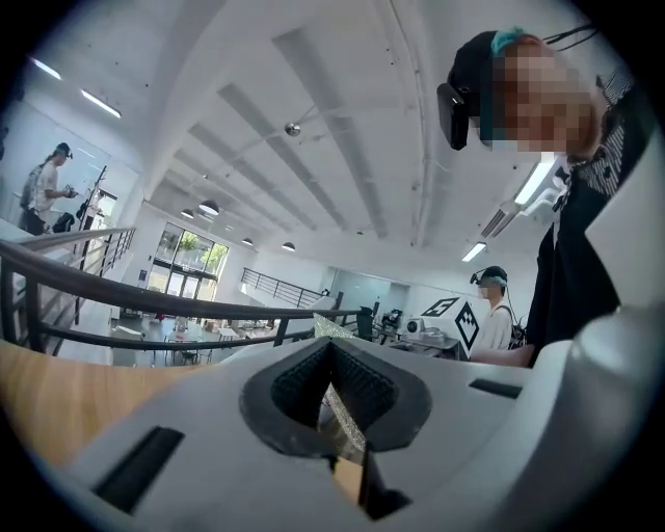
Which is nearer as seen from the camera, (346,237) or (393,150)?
(393,150)

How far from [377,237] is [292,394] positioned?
19.371 ft

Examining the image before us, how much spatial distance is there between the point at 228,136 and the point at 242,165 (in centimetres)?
96.3

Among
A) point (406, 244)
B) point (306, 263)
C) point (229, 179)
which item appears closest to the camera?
point (229, 179)

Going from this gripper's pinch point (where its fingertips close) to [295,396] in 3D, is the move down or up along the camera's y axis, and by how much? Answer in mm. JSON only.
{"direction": "down", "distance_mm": 23}

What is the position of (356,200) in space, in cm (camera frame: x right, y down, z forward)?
(72.6, -171.4, 396.7)

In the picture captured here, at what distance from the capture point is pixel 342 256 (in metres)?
5.900

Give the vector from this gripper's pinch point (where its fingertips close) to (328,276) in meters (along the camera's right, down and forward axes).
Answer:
(-0.038, 0.441, 6.019)

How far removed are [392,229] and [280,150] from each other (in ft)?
12.730

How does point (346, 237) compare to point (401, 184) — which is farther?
point (346, 237)

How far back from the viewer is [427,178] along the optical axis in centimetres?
234.1

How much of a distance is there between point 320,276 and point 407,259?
3299 millimetres

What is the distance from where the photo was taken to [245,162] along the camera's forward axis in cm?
336.2

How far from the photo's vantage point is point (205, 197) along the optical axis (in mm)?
5071

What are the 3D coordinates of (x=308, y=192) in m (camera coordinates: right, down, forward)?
(-0.607, -2.028, 4.188)

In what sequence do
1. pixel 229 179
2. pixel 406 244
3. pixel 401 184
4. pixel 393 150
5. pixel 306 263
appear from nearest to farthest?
pixel 393 150 → pixel 401 184 → pixel 229 179 → pixel 406 244 → pixel 306 263

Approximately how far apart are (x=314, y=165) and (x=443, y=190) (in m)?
2.738

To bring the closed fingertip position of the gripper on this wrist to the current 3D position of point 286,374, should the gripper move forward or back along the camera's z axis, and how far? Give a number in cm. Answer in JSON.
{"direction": "back", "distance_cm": 4.1}

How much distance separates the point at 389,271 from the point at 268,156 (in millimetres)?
4947

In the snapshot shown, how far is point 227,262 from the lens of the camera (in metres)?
6.531

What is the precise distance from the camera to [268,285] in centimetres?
643.2

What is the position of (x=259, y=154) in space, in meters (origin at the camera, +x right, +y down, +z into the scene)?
(-1.631, -2.561, 3.032)

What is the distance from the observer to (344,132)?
2157 millimetres

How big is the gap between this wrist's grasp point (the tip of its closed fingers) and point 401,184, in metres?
3.589

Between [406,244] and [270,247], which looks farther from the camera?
[270,247]

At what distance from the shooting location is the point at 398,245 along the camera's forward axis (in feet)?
17.415

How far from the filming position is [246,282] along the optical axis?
258.95 inches
